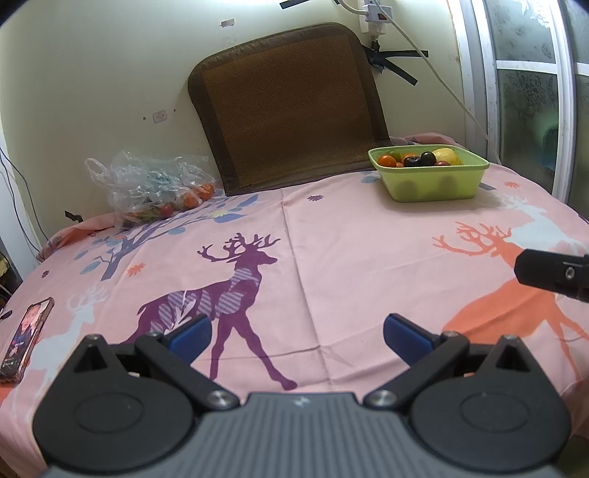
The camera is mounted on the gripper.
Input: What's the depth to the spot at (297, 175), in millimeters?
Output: Approx. 551 mm.
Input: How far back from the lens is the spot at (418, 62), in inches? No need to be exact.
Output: Approx. 20 in.
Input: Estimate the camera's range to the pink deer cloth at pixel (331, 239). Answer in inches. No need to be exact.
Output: Approx. 12 in.
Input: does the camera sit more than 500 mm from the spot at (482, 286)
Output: Nope.
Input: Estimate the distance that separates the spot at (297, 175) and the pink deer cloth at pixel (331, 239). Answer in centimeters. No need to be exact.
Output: Approx. 28 cm.
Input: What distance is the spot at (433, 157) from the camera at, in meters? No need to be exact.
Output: Approx. 0.34 m.
